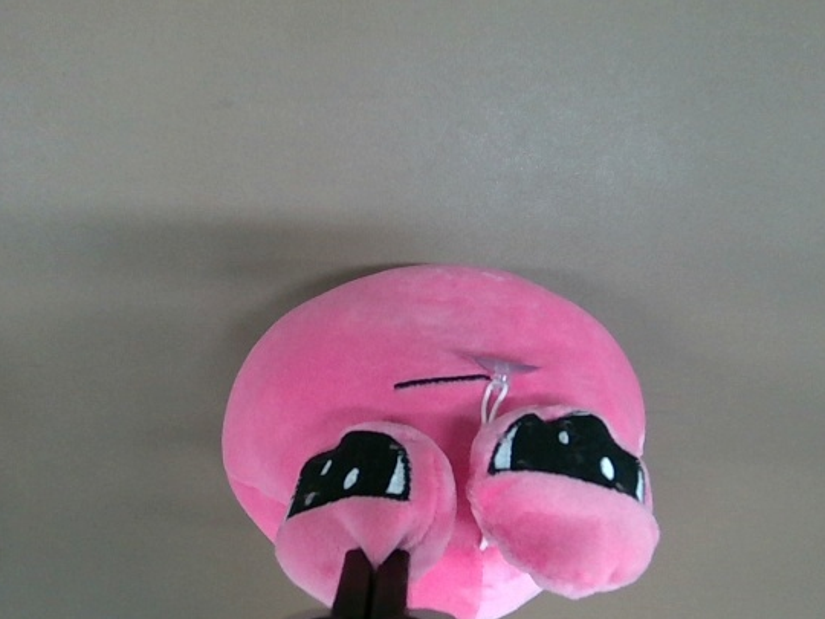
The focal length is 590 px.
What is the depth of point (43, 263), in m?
0.314
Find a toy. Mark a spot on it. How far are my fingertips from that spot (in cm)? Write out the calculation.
Where the fingertips would meet: at (377, 583), depth ~ 16.4 cm
Toy: at (445, 414), depth ~ 21.3 cm
Forward = object depth - fingertip depth = 21.3 - 16.4 = 4.9 cm
Right of the fingertips ~ 2.1 cm
Down from the fingertips ~ -4.3 cm
Total distance = sqrt(forward**2 + right**2 + down**2) = sqrt(4.9**2 + 2.1**2 + (-4.3)**2) = 6.8 cm
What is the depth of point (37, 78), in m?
0.288
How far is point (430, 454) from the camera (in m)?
0.184
